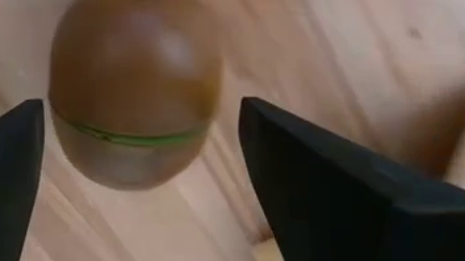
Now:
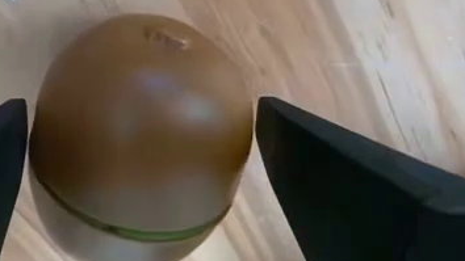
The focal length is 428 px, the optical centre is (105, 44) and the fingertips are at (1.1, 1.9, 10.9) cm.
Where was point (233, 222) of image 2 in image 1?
[210, 152]
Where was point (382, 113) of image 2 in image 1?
[338, 60]
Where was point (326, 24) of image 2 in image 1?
out of view
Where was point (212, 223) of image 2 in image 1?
[195, 133]
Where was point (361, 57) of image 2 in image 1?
[315, 8]
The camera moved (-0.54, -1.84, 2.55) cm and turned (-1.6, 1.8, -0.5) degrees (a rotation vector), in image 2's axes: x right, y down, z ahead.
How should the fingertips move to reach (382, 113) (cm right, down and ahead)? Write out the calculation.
Match in image 1: (338, 60)
Lens distortion: small
Without the rotation = (338, 60) rotated by (1.6, -1.8, 0.5) degrees = (321, 50)
Parallax in y = 50 - 113 = -63 px
Pixels from centre = 50 - 44 = 6 px
Depth = (focal length * move down - pixels from centre * move ahead) / parallax = (428 * (-1.84) - 6 * 2.55) / (-63) = (-787.52 - 15.3) / (-63) = -802.82 / (-63) = 12.7 cm
Right of the camera = (x - centre x) * depth / focal length = (382 - 105) * 12.7 / 428 = 8.2 cm
Down from the camera = (y - centre y) * depth / focal length = (113 - 44) * 12.7 / 428 = 2.0 cm
Offset = (right, down, depth) - fingertips = (8.2, 2.0, 12.7) - (1.1, 1.9, 10.9) = (7.1, 0.1, 1.8) cm
Is that point where the fingertips would close? no
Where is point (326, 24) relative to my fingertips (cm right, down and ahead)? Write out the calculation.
Match in image 1: out of view, so can't triangulate
Estimated depth ≈ 11.5 cm
Right of the camera = (x - centre x) * depth / focal length = (326 - 105) * 11.5 / 428 = 5.9 cm
Down from the camera = (y - centre y) * depth / focal length = (24 - 44) * 11.5 / 428 = -0.5 cm
Offset = (right, down, depth) - fingertips = (5.9, -0.5, 11.5) - (1.1, 1.9, 10.9) = (4.8, -2.4, 0.6) cm
Is that point where the fingertips would close? no
